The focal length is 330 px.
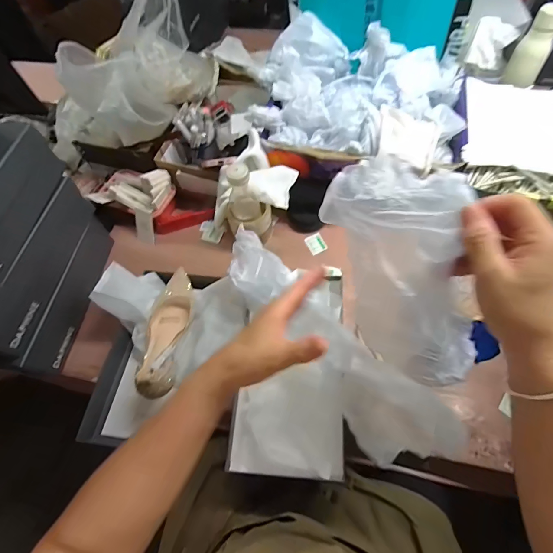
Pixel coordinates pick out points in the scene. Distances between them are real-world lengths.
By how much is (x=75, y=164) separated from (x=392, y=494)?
3.214ft

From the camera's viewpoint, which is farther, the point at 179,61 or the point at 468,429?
the point at 179,61

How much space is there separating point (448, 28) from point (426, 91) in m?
0.123

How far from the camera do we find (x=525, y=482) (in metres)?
0.276

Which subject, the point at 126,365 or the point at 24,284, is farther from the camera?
the point at 126,365

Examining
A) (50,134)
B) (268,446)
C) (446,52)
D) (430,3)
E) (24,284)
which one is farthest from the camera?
(50,134)

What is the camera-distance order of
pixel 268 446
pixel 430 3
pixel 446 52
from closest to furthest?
pixel 268 446 < pixel 430 3 < pixel 446 52

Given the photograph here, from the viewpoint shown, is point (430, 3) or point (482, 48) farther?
point (482, 48)

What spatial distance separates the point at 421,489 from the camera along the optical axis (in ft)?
1.756

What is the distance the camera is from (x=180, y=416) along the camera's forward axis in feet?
1.046

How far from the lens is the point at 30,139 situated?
52.0 cm

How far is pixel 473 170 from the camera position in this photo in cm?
66.8

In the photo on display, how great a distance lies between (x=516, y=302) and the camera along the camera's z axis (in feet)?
0.759

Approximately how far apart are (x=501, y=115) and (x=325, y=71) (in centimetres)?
40.5

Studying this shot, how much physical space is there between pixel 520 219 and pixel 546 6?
0.734 metres

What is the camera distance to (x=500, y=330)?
0.802 ft

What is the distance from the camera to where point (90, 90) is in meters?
0.663

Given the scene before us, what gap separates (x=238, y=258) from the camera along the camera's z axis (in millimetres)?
559

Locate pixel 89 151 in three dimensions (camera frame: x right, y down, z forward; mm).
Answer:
(-438, -297, 791)

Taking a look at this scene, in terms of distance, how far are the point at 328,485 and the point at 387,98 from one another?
2.358ft

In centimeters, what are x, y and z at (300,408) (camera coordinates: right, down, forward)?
(3.6, 19.4, 50.1)

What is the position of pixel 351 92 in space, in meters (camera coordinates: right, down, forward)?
(0.159, -0.388, 0.683)

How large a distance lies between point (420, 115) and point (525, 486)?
61.5cm
